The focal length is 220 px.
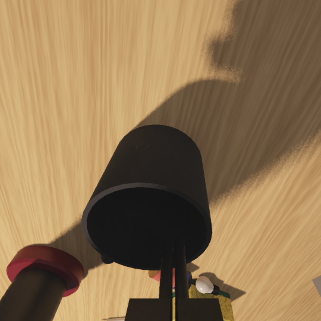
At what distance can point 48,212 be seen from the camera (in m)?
0.24

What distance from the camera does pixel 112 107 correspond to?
0.559 ft

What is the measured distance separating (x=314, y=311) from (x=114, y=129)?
0.40m

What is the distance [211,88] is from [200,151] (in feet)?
0.17

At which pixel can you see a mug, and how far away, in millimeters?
(147,211), 197 millimeters

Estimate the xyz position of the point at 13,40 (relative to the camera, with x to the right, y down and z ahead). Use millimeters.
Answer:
(-98, -81, 151)

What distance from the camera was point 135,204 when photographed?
0.20 metres

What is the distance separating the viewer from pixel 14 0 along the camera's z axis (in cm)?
13.9

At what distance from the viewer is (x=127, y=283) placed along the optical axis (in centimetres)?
31.0

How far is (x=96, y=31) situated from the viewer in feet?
0.47

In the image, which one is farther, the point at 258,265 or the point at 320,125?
the point at 258,265

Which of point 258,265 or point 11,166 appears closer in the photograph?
point 11,166

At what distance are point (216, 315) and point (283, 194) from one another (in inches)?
6.33

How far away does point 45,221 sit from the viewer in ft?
0.82

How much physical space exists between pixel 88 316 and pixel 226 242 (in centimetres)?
28.9

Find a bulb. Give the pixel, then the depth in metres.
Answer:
[206, 286], 0.271 metres

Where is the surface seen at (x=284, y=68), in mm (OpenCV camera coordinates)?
(86, -64, 144)

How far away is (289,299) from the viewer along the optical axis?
30.5 centimetres

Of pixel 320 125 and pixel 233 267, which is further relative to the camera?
pixel 233 267
